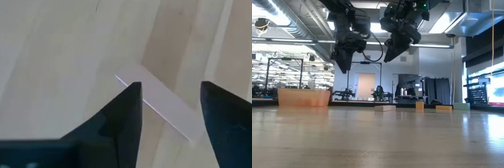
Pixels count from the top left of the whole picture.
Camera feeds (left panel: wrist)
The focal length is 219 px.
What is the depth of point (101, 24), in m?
0.274
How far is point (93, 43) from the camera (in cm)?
26.9
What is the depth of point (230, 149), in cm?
7.6
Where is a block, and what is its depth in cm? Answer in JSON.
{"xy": [157, 105], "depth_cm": 26.8}
